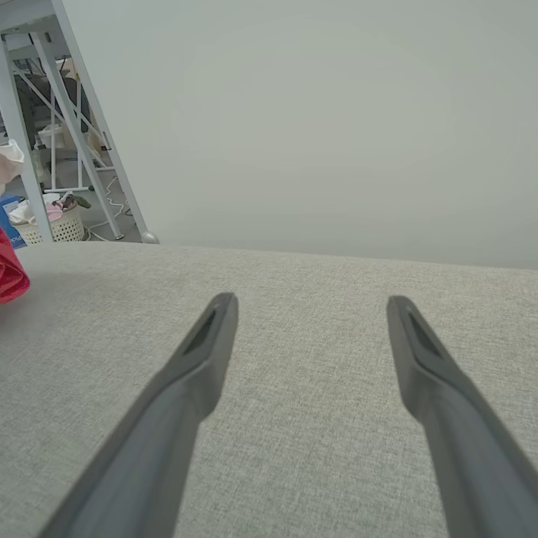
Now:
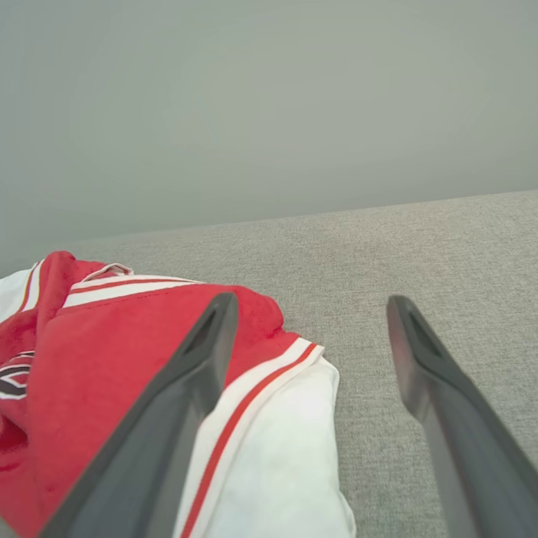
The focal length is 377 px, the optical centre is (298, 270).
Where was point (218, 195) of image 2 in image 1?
[385, 221]
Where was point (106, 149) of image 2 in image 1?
[280, 158]
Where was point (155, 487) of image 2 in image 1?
on the gripper
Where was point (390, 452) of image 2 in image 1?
out of view
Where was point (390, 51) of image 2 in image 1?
out of view
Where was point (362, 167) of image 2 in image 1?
out of view
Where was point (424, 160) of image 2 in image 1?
out of view
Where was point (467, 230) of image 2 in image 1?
out of view
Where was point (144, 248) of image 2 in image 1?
[330, 278]
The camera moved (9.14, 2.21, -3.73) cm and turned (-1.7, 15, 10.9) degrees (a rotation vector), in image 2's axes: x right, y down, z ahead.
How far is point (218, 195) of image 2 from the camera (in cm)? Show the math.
Match in image 1: (385, 221)
Lens distortion: small
Without the rotation = (385, 221) rotated by (1.7, -15, -10.9) degrees = (274, 205)
Parallax in x = 274 - 218 = 56 px
Pixels from centre = 274 - 298 = -24 px
Depth = (focal length · move right - pixels from centre · move ahead) / parallax = (377 · 9.14 - (-24) · (-3.73)) / 56 = (3445.78 - 89.52) / 56 = 3356.26 / 56 = 59.9 cm
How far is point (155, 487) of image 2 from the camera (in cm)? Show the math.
Match in image 1: it moves with the camera, so can't triangulate
Estimated depth ≈ 6.0 cm
